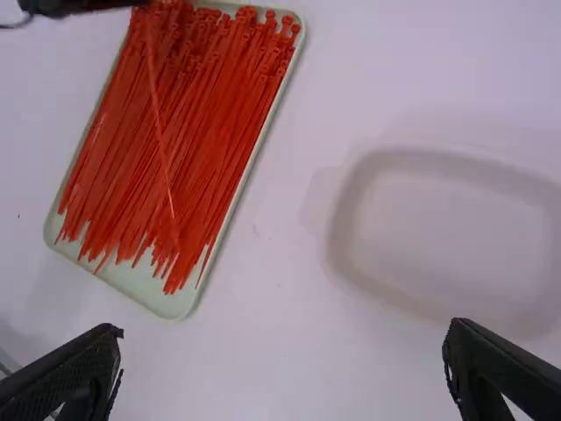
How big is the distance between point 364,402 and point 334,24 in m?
0.385

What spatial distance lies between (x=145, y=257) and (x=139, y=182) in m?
0.092

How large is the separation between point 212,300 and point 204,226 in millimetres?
81

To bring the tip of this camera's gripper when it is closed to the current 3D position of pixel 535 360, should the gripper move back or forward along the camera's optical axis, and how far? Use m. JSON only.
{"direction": "back", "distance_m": 0.026}

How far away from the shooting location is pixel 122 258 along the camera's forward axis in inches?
16.47

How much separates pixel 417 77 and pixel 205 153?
0.783 feet

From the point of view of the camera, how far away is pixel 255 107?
38.3cm

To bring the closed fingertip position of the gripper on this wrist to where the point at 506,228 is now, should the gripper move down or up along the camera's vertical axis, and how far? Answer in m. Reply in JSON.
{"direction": "up", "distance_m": 0.023}

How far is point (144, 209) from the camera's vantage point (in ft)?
1.359

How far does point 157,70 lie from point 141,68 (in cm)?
2.7

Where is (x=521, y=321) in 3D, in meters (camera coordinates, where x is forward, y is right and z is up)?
(0.269, 0.190, -0.084)

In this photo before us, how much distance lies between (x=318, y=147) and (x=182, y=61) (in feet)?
0.709

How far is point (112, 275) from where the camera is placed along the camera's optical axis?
1.379 ft

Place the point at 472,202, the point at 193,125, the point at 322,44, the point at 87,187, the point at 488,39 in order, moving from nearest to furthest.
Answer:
the point at 472,202 < the point at 488,39 < the point at 322,44 < the point at 193,125 < the point at 87,187

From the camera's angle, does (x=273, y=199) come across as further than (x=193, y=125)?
No

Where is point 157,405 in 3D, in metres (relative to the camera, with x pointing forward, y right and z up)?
(0.372, -0.136, -0.209)

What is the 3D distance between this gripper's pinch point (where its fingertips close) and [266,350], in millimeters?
267

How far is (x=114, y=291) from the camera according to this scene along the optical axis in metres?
0.416

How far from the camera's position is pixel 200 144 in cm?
40.2

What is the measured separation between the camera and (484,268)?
0.940 ft

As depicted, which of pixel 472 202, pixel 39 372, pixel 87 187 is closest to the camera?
pixel 39 372

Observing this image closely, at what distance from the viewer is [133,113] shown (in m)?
0.444

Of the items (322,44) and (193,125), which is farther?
(193,125)

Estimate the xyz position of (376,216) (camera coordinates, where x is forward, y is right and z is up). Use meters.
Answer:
(0.325, 0.090, -0.002)

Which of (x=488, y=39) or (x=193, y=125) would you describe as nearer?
(x=488, y=39)

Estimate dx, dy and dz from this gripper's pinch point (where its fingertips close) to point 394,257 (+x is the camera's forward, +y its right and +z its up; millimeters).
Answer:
(218, 102, -4)

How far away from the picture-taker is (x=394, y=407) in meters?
0.294
